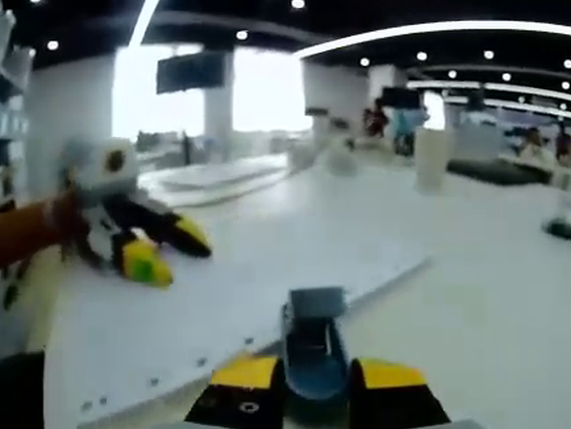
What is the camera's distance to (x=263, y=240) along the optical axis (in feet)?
0.980

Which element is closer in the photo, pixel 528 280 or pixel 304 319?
pixel 304 319

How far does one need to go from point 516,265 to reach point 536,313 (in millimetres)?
87

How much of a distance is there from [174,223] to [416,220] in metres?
0.293

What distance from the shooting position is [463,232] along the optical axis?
296 millimetres

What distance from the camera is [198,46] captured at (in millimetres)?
4042

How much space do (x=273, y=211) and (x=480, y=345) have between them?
317mm

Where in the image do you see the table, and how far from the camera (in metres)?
[507,321], 0.135 metres

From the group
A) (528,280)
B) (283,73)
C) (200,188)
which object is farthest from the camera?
(283,73)

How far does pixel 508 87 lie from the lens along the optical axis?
13.269 feet

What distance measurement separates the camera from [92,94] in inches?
130.85

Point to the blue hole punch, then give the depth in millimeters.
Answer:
[315, 338], 117 millimeters

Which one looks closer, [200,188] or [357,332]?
[357,332]

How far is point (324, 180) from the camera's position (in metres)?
0.610

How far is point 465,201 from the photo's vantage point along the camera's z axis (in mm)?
431

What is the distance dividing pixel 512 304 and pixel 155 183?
0.780 meters

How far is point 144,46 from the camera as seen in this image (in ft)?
11.694

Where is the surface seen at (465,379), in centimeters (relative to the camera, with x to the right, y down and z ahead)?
(9.0, 8.4, 10.2)

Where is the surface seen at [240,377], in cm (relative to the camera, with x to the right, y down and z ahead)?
(-1.7, 5.6, 8.5)
